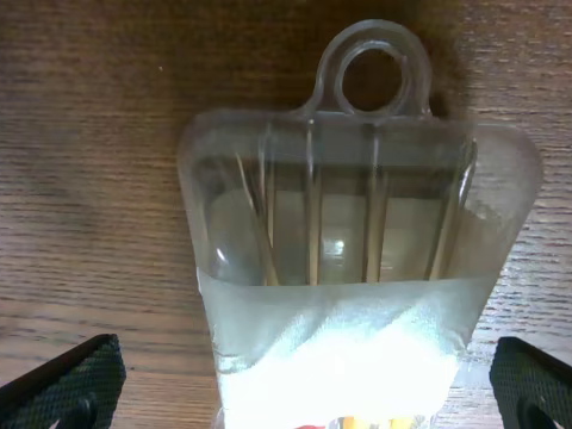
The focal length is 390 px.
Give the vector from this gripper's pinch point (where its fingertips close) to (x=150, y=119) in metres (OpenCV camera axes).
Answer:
(-0.039, -0.059, 0.006)

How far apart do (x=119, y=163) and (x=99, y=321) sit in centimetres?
6.0

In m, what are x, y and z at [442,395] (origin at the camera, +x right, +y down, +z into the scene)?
(0.041, 0.047, 0.099)

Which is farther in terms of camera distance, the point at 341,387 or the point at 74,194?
the point at 74,194

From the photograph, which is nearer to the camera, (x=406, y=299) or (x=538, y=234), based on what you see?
(x=406, y=299)

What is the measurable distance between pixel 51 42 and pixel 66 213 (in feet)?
0.15

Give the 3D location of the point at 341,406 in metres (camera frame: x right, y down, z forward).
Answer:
(0.014, 0.048, 0.095)

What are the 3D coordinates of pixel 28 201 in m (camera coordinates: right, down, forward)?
(-0.075, -0.004, 0.115)

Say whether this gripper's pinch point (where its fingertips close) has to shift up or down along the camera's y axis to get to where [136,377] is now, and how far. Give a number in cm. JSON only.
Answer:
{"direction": "down", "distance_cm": 2.6}

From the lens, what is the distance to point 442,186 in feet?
0.32

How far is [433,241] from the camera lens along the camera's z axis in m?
0.11

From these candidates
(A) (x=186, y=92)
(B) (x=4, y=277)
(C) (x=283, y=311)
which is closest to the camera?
(C) (x=283, y=311)

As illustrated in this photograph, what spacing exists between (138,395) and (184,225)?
80mm

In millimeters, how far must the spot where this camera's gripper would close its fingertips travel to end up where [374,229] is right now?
38

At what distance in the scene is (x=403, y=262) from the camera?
0.368 feet

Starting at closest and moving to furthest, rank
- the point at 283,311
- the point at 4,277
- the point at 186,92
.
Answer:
the point at 283,311 → the point at 186,92 → the point at 4,277

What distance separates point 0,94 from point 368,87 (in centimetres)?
9.3

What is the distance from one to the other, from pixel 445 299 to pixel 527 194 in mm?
46

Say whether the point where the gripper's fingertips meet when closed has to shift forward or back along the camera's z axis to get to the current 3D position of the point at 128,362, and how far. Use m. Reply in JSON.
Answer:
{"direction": "forward", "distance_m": 0.048}

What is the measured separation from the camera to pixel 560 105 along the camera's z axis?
9.1 centimetres

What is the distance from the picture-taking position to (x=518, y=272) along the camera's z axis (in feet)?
0.37

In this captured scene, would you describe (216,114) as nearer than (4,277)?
Yes

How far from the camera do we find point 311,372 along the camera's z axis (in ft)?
0.28

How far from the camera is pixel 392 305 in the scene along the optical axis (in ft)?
0.25

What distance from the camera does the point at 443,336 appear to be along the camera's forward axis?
0.08 metres

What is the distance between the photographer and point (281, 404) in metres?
0.09
